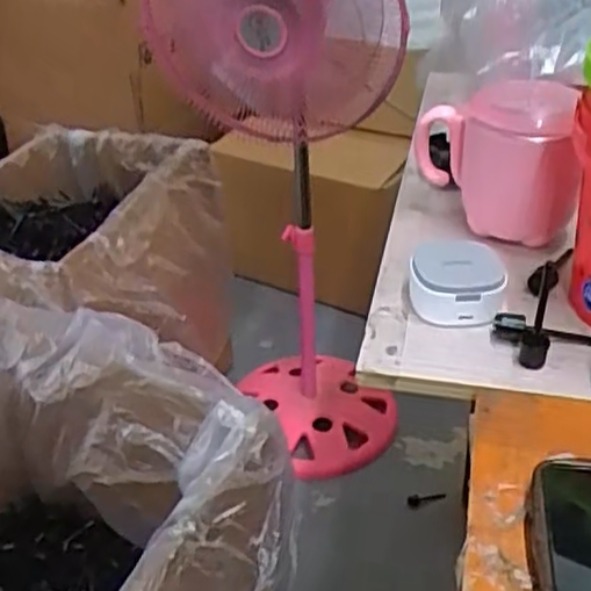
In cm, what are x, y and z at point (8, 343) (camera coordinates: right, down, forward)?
(-31.3, 5.2, 88.6)

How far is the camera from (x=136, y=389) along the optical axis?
2.640ft

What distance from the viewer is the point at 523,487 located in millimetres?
360

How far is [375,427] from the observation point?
1375 mm

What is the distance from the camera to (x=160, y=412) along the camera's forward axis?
0.81m

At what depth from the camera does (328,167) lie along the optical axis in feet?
5.79

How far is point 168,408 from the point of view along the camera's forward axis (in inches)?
31.46

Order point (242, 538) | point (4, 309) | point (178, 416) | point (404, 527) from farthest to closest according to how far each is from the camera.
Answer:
point (404, 527)
point (4, 309)
point (178, 416)
point (242, 538)

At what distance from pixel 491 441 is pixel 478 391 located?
0.119ft

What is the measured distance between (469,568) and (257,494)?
408 millimetres

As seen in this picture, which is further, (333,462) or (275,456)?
(333,462)

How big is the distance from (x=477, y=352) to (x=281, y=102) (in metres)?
0.70

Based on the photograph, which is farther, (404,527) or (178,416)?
(404,527)

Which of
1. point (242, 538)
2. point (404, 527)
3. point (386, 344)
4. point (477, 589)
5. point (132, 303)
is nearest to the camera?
point (477, 589)

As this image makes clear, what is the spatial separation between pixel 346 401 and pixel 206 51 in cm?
64.3

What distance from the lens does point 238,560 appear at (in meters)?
0.70

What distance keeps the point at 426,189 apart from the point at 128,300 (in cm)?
63.9

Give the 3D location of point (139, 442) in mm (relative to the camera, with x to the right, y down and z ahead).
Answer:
(-157, 149, 819)

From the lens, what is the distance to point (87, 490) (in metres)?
0.88

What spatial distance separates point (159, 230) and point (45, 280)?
23.2cm

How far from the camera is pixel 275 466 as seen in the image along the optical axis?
742 millimetres

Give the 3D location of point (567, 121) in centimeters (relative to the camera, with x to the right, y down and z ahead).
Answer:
(16.0, -10.2, 47.5)

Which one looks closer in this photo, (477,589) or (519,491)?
(477,589)
